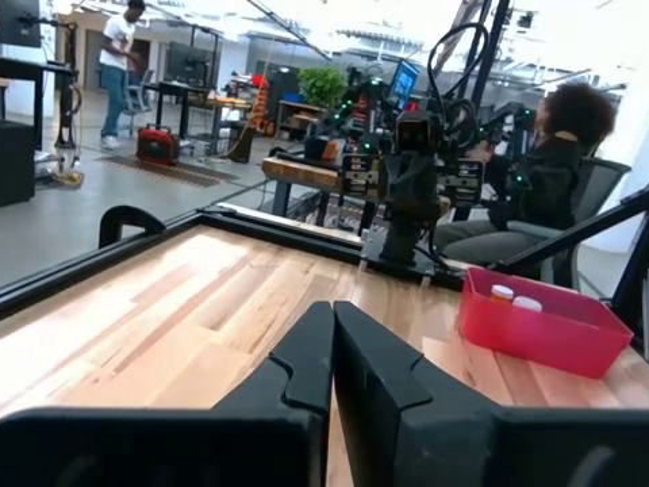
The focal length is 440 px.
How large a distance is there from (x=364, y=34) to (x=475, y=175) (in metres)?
4.445

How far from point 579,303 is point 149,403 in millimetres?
589

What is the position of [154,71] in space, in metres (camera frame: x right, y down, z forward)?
(-1.931, -1.960, 4.864)

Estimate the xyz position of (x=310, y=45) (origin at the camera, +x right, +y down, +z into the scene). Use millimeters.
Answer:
(-156, -2100, 4641)

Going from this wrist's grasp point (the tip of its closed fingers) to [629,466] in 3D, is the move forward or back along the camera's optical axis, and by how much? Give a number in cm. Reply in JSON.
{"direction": "back", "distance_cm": 7.2}

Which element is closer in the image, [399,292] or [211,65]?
[399,292]

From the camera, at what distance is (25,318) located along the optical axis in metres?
0.418

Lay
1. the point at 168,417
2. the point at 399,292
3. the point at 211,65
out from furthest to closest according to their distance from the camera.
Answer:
the point at 211,65
the point at 399,292
the point at 168,417

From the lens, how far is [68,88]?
155.27 inches

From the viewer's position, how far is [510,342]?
56.6cm

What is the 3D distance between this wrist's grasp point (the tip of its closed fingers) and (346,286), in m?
0.578

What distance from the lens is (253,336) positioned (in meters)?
0.484

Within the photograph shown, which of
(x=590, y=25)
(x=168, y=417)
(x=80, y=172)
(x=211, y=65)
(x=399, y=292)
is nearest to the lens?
(x=168, y=417)

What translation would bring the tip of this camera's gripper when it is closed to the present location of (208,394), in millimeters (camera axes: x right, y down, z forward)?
(-105, 112, 267)

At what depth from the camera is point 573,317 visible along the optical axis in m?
0.643

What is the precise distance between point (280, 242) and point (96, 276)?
1.121 ft

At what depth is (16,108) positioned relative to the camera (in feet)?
12.532

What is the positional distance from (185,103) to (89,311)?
504.7cm

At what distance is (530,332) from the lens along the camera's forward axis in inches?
21.89

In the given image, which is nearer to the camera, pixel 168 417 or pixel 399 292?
pixel 168 417

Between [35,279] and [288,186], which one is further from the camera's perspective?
[288,186]

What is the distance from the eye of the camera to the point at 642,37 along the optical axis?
4.200 meters

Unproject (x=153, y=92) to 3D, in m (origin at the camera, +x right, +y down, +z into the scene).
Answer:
(-2.008, -1.769, 5.019)

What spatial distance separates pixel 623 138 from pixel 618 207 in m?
4.564

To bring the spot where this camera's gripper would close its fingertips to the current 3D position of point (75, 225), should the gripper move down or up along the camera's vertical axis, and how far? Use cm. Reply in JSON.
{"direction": "up", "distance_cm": 14.7}

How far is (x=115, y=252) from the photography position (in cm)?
58.1

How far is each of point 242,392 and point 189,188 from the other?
4.724 m
